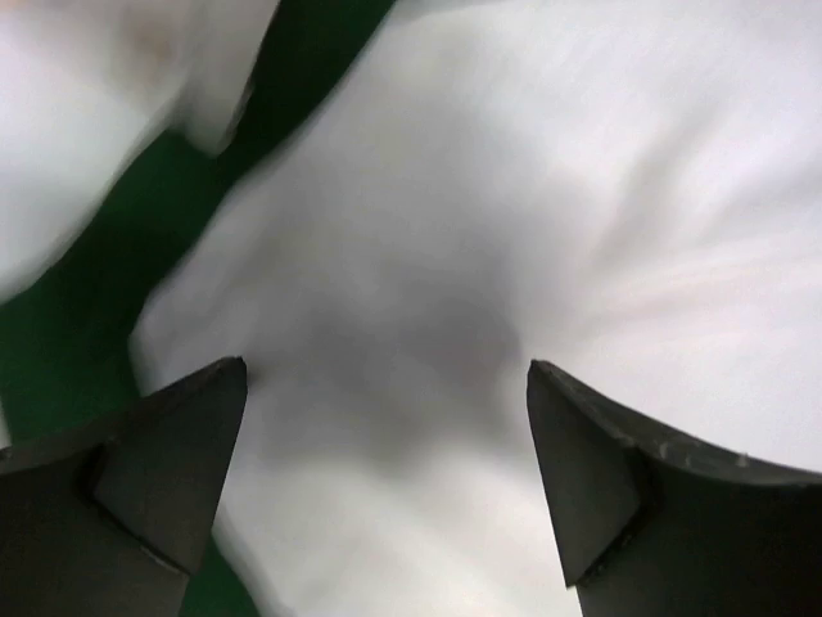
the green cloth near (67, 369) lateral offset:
0.10 metres to the left
